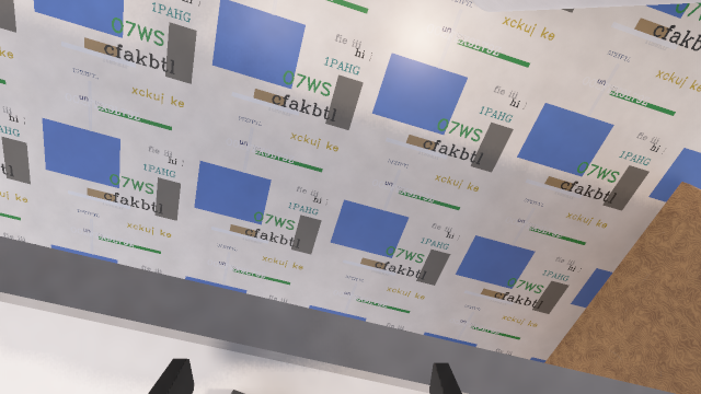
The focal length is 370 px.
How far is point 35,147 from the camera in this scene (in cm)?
79.2

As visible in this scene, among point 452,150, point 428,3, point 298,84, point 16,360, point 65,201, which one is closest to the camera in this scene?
point 16,360

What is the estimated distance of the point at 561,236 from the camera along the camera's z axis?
87.5 cm

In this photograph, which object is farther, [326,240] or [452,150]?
[326,240]

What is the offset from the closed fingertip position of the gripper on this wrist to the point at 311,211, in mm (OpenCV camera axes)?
(-78, -24, 733)

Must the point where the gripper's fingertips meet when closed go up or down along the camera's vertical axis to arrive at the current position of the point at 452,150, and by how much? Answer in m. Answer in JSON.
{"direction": "up", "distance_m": 0.157}

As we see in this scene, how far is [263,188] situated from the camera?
0.829 m

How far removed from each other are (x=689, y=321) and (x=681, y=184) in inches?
11.48

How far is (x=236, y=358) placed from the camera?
134 mm

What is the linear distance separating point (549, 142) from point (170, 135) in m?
0.798

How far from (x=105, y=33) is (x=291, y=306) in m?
0.775

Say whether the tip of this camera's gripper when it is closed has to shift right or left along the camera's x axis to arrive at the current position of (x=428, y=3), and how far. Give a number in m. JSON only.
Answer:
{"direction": "right", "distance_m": 0.154}

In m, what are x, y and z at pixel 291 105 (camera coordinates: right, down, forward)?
(-0.119, -0.185, 0.747)

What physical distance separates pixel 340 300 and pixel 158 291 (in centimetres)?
85.8

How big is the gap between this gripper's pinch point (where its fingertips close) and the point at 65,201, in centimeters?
97.4

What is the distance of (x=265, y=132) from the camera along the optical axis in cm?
77.2

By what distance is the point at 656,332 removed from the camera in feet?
2.548

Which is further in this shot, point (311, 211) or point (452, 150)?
point (311, 211)

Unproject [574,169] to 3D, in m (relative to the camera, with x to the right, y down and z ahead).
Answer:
(0.486, -0.061, 0.800)

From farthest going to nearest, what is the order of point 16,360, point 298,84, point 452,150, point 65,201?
point 65,201, point 452,150, point 298,84, point 16,360

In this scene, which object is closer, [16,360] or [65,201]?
[16,360]

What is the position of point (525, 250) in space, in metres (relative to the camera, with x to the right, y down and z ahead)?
(0.423, 0.129, 0.892)

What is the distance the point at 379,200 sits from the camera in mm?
839

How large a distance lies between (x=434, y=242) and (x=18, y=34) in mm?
946

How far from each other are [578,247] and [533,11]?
1.818 ft

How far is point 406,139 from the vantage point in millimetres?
775

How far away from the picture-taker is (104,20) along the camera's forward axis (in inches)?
26.85
